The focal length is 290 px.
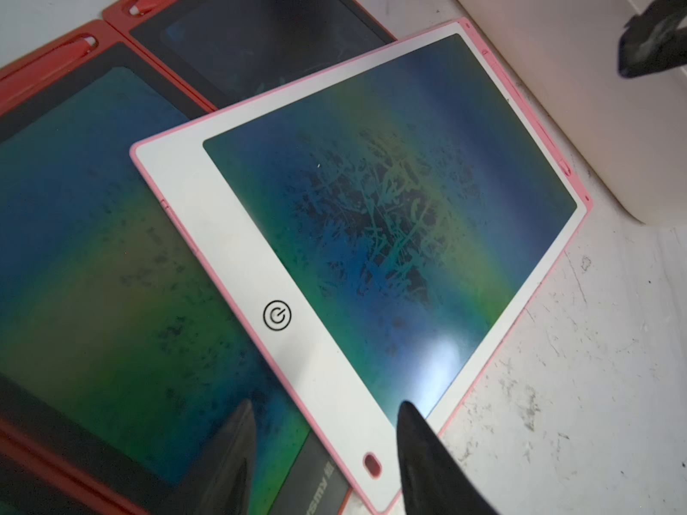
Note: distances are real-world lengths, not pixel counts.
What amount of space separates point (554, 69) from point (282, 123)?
0.247 m

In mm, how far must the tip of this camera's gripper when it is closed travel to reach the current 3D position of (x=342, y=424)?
44

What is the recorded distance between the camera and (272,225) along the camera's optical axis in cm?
14.2

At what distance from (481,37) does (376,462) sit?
0.322 metres

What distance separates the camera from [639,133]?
24.0 cm

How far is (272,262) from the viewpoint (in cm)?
13.8

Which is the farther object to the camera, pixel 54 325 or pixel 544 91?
pixel 544 91

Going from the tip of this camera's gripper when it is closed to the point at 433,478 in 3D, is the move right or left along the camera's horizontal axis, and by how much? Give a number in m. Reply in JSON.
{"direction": "right", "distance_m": 0.024}

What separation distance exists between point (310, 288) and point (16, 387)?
0.111 metres

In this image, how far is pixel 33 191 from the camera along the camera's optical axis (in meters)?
0.110

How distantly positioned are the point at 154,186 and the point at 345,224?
9.2 cm

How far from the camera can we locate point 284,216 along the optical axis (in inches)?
5.72

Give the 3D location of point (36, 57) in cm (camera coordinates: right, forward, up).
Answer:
(-13.8, 12.3, 8.4)

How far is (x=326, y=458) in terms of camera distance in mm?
128

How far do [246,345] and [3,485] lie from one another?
0.273 feet

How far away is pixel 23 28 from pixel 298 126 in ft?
0.423

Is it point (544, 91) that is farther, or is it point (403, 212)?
point (544, 91)

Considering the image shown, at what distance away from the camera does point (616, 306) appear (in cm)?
23.9

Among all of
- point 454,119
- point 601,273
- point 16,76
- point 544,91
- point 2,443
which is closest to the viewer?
point 2,443

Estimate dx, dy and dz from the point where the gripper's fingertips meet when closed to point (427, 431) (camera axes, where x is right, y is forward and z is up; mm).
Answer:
(27, -15, 5)

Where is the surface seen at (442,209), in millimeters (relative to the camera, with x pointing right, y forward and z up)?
(63, 188, 29)

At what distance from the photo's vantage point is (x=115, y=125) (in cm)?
12.6

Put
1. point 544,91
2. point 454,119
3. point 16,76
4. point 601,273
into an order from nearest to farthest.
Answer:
point 16,76 → point 454,119 → point 601,273 → point 544,91

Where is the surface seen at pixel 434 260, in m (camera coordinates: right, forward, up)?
(0.054, 0.176, -0.002)

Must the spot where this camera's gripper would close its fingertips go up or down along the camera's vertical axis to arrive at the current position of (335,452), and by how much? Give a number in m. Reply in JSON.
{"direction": "down", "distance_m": 0.032}

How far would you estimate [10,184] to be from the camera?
10.7 centimetres

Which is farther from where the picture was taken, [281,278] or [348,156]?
[348,156]
